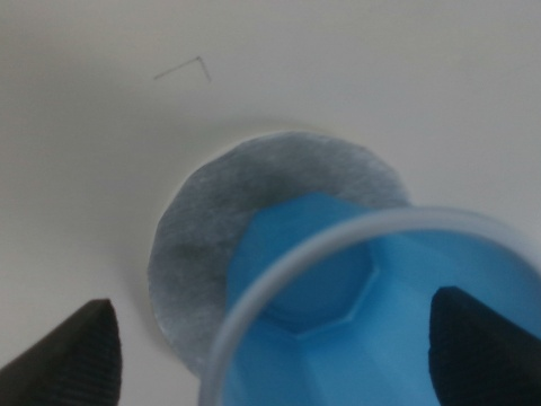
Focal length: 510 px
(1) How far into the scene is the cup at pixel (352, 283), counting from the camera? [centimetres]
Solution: approx. 18.8 cm
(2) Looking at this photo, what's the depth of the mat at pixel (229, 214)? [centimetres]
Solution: approx. 17.0 cm
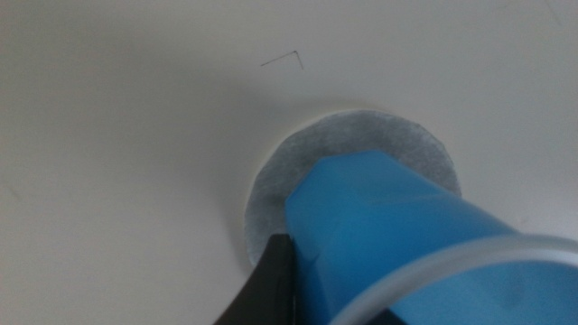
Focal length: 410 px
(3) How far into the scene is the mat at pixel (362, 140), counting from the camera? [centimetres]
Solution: approx. 17.1 cm
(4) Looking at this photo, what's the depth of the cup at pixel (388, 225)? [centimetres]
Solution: approx. 16.9 cm
